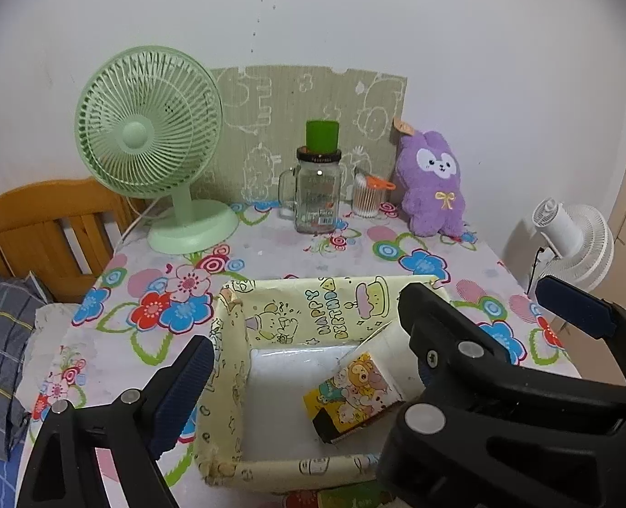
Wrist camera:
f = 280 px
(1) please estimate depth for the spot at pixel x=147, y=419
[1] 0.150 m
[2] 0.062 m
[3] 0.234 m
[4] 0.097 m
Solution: [2]
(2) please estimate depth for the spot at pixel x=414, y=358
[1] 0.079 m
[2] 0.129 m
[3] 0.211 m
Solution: [3]
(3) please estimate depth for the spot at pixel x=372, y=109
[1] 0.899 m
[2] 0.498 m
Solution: [2]
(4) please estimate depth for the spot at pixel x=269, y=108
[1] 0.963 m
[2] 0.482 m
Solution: [2]
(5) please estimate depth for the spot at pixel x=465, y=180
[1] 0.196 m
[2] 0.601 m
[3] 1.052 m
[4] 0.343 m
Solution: [2]
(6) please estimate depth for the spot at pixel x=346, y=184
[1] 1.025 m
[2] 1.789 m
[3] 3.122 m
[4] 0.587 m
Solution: [4]
